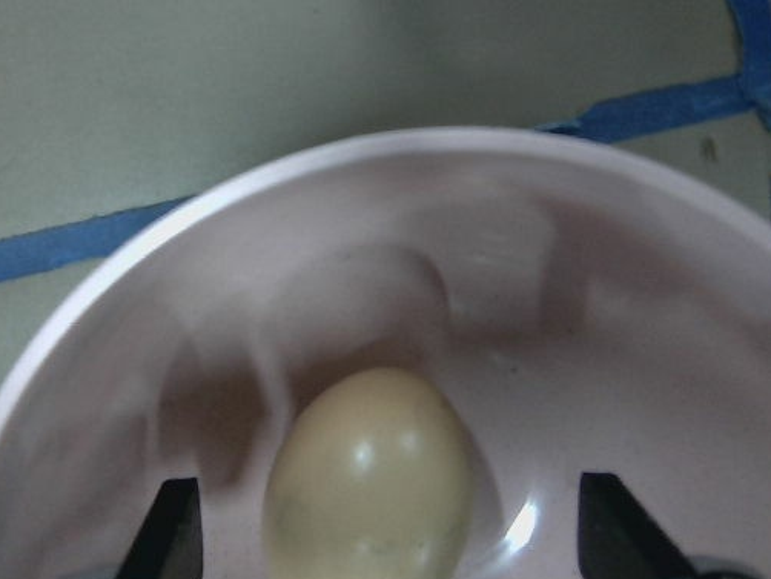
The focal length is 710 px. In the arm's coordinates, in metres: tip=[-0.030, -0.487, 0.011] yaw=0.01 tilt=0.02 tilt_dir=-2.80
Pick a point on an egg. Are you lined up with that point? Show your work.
Egg: pixel (367, 495)
Where the gripper would land: (384, 503)
Error right in the image ≈ -0.004 m
Error up in the image ≈ 0.011 m
Image right, in the arm's axes = (cos(yaw), sin(yaw)) = (cos(0.01), sin(0.01)) = (1.000, 0.010)
Image up, in the arm's axes = (-sin(yaw), cos(yaw)) = (-0.010, 1.000)
Move = error right * image right + error up * image up = -0.004 * (1.000, 0.010) + 0.011 * (-0.010, 1.000) = (-0.004, 0.011) m
Goal = tip + move = (-0.030, -0.487) + (-0.004, 0.011) = (-0.034, -0.476) m
Distance to move = sqrt((-0.004)^2 + 0.011^2) = 0.012 m
Lined up (within 0.02 m)? 0.012 < 0.02, so yes
